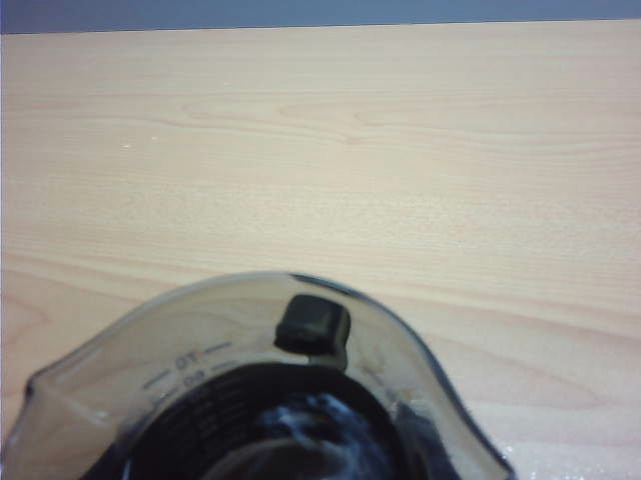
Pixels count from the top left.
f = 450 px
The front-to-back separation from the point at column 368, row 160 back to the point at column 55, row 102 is 9.3 cm.
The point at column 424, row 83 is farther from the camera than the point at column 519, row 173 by 9.5 cm.
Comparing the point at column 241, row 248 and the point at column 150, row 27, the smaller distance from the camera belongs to the point at column 241, row 248.
